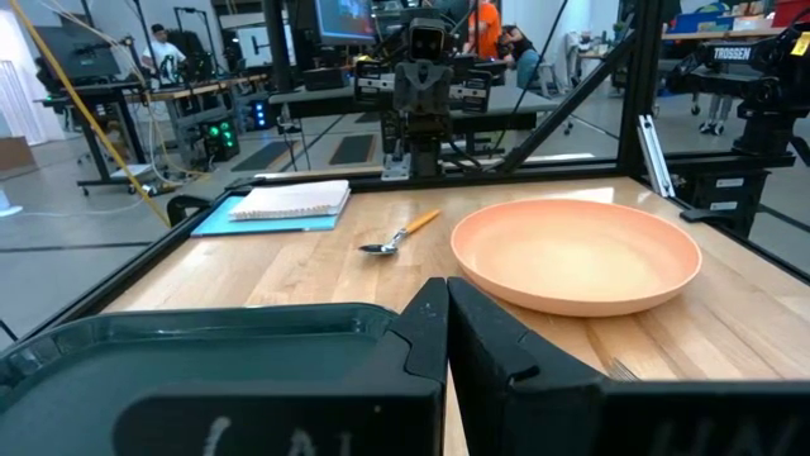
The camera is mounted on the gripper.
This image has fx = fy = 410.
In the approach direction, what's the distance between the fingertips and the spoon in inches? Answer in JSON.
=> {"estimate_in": 14.7}
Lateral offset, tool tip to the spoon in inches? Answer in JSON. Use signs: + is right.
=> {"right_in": -1.8}
